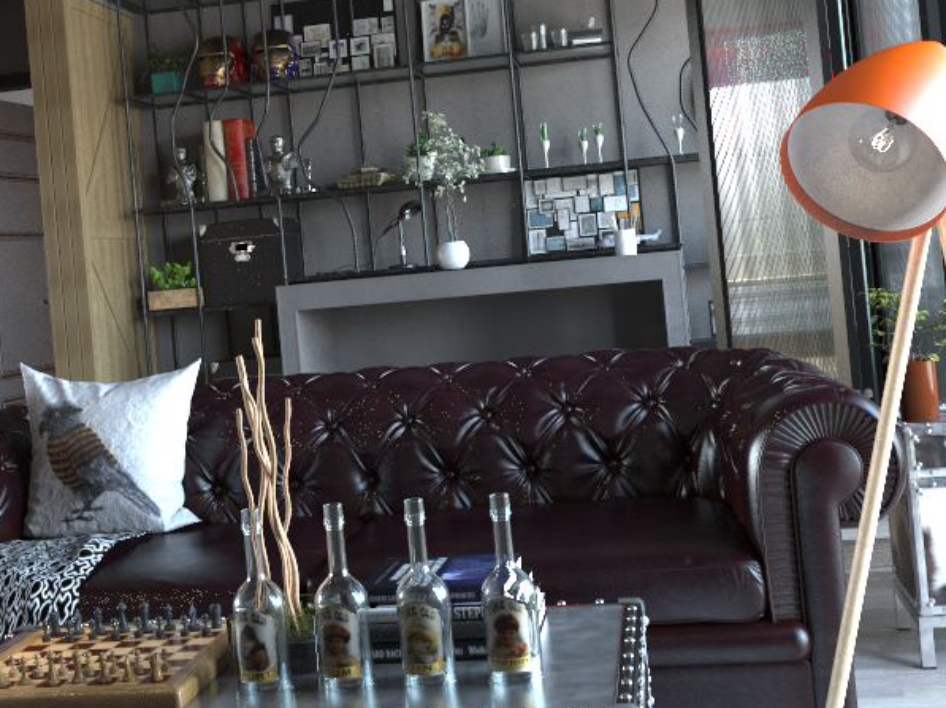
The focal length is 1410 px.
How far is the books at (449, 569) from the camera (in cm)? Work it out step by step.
Edges: (362, 581), (486, 577)
Real span ~ 21.7 cm
Span in pixels = sqrt((486 - 362)**2 + (581 - 577)**2) = 124 px
Distance = focal length * real span / span in pixels = 1410 * 21.7 / 124 = 246.8 cm
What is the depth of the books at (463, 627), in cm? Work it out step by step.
Edges: (370, 635), (486, 629)
Real span ~ 20.3 cm
Span in pixels = sqrt((486 - 370)**2 + (635 - 629)**2) = 116 px
Distance = focal length * real span / span in pixels = 1410 * 20.3 / 116 = 246.8 cm
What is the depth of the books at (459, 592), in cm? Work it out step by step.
Edges: (370, 604), (544, 593)
Real span ~ 30.4 cm
Span in pixels = sqrt((544 - 370)**2 + (604 - 593)**2) = 174 px
Distance = focal length * real span / span in pixels = 1410 * 30.4 / 174 = 246.3 cm
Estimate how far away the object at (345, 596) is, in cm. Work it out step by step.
Edges: (334, 501), (346, 689)
Real span ~ 29.7 cm
Span in pixels = sqrt((346 - 334)**2 + (689 - 501)**2) = 188 px
Distance = focal length * real span / span in pixels = 1410 * 29.7 / 188 = 222.8 cm
